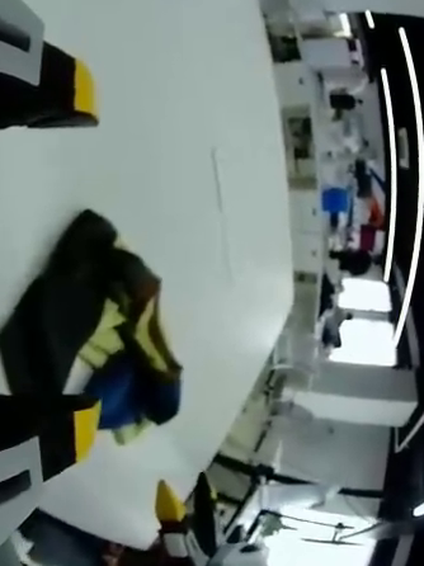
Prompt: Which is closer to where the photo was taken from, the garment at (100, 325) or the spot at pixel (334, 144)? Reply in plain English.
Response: The garment at (100, 325) is closer.

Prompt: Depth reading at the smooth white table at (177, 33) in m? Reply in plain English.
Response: Approximately 0.31 m.

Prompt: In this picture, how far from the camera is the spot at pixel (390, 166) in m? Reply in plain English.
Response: I'd estimate 4.72 m.

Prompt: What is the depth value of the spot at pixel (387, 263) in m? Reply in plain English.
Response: It's 5.45 m away.

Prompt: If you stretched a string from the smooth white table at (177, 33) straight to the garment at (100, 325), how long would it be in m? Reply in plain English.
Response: My estimate is 0.48 m.

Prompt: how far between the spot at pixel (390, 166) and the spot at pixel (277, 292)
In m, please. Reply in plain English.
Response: I'd say 5.93 m.

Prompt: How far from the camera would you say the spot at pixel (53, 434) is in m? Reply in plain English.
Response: 0.07 m.

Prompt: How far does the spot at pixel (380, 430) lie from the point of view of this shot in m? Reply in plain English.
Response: 3.71 m or so.

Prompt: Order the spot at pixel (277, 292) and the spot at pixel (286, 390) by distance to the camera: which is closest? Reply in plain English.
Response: It looks like the spot at pixel (277, 292) is nearer.

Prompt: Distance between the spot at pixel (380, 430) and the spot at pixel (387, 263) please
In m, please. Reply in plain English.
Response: That's roughly 3.80 m.

